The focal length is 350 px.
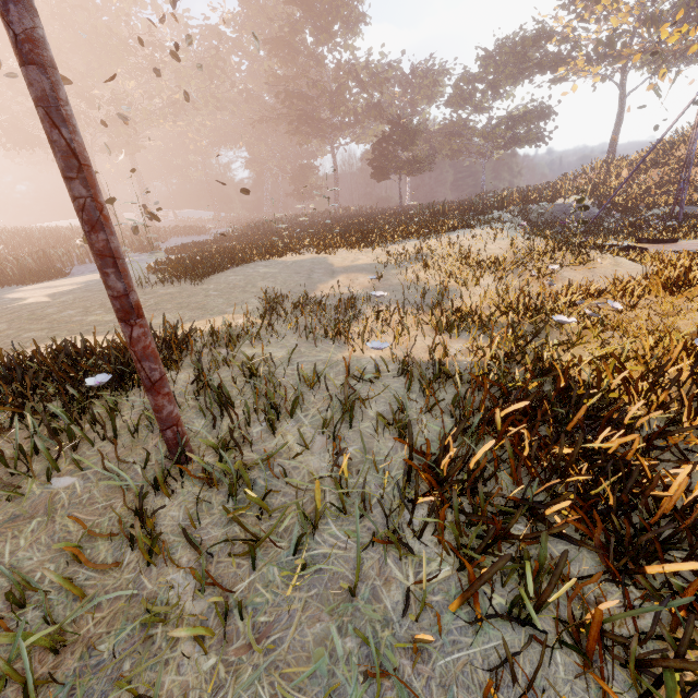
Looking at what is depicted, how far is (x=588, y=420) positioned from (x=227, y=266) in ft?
36.1

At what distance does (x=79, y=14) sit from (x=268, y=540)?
5243cm

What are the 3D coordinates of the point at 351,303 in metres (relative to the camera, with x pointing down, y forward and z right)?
(-0.98, 7.53, 0.06)

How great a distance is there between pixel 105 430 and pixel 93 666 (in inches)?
67.2

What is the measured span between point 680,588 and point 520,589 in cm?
76

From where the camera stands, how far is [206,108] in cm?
5012

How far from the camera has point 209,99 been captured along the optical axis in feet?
161

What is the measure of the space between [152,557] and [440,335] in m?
4.32

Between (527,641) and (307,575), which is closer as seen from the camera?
(527,641)

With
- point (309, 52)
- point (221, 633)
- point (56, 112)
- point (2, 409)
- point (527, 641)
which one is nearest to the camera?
point (527, 641)

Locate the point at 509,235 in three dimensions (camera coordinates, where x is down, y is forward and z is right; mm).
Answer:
(-3870, 11852, 5463)

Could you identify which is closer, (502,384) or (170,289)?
(502,384)

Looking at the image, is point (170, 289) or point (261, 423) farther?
point (170, 289)

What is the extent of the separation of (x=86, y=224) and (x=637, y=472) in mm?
3469

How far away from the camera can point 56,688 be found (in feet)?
5.02

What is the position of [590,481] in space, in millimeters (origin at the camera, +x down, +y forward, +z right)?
(896, 2359, 1633)

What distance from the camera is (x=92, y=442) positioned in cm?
284

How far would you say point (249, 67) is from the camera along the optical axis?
64562 mm

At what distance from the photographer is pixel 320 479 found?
2.31 metres

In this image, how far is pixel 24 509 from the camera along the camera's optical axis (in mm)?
2324

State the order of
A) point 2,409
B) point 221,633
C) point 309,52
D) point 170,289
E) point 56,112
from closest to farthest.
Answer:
1. point 221,633
2. point 56,112
3. point 2,409
4. point 170,289
5. point 309,52

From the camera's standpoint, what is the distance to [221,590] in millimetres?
1828

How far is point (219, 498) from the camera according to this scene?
2359mm
